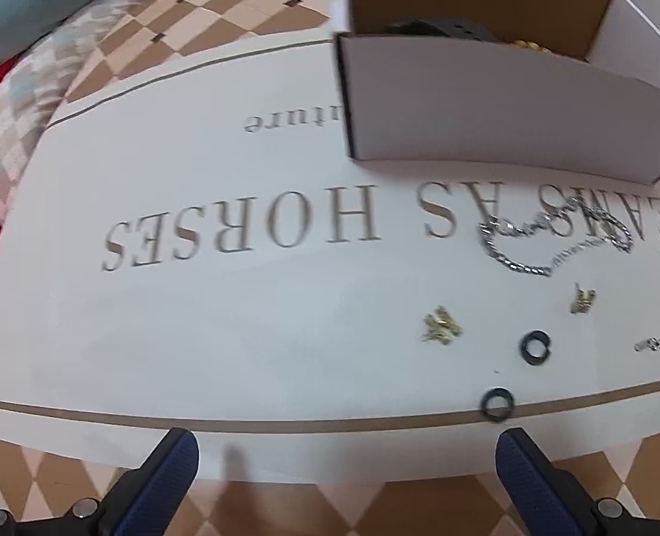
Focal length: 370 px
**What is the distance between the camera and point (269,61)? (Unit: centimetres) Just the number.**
21.0

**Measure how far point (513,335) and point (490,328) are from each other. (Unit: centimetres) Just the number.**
1.0

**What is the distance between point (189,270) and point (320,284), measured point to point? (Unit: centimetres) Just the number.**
6.2

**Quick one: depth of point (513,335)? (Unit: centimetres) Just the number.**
13.1

